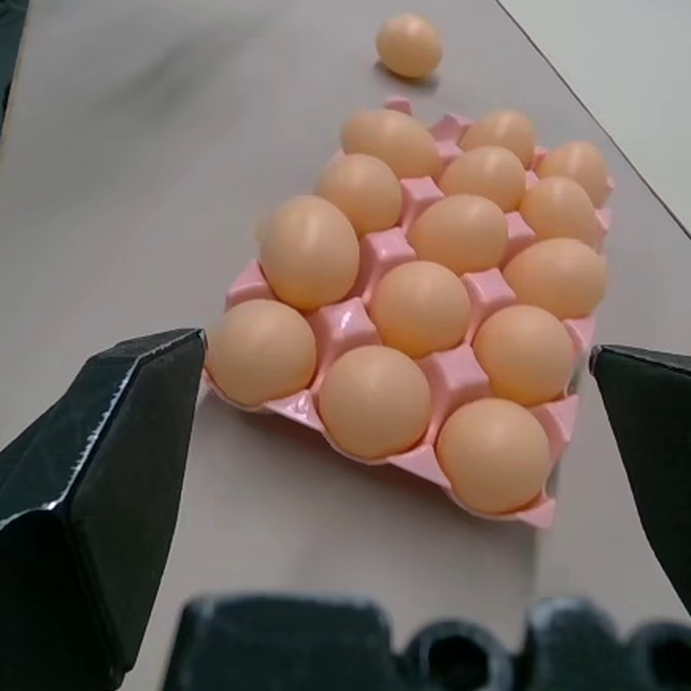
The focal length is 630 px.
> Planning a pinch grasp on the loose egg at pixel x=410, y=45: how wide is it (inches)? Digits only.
1.9
